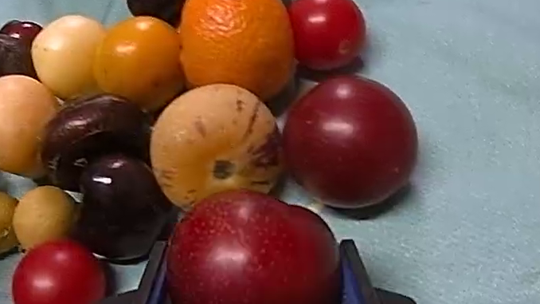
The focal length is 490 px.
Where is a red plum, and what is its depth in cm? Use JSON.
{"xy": [254, 277], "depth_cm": 9.4}
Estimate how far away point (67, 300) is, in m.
0.138
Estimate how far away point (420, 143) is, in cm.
15.8
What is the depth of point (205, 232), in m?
0.100
